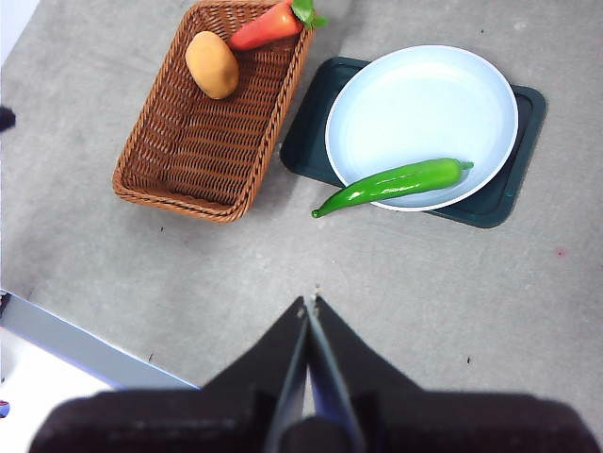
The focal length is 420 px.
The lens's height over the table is 44.4 cm.
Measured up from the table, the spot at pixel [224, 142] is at 1.5 cm.
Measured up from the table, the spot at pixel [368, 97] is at 1.5 cm.
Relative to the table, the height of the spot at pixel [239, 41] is 5.0 cm.
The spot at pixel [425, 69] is 1.6 cm above the table.
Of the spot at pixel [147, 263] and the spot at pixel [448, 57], the spot at pixel [147, 263] is lower.
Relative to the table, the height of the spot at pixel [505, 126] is 2.3 cm.
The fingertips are 31.5 cm off the table.
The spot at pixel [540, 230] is 0.0 cm above the table.
